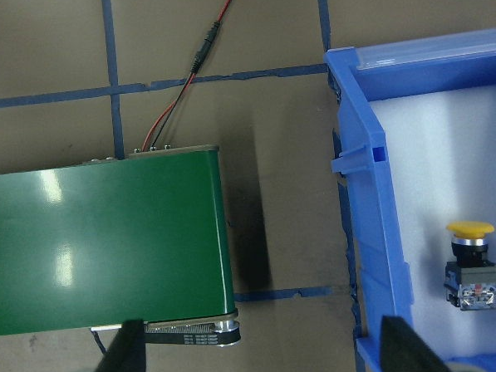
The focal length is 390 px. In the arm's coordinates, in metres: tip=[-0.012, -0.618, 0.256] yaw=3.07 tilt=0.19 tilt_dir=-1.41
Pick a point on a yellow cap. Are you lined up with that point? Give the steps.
Yellow cap: pixel (465, 229)
Going straight down, the gripper lands at: (255, 259)
Error right in the image ≈ 0.189 m
Error up in the image ≈ 0.031 m
Image right, in the arm's axes = (cos(yaw), sin(yaw)) = (cos(3.07), sin(3.07)) = (-0.997, 0.072)
Image up, in the arm's axes = (-sin(yaw), cos(yaw)) = (-0.072, -0.997)
Move = error right · image right + error up · image up = 0.189 · (-0.997, 0.072) + 0.031 · (-0.072, -0.997) = (-0.191, -0.017) m
New position = tip + move = (-0.012, -0.618) + (-0.191, -0.017) = (-0.203, -0.635) m
Length of the move = √((-0.191)² + (-0.017)²) = 0.192 m
Lined up (within 0.02 m)? 0.192 ≥ 0.02, so no
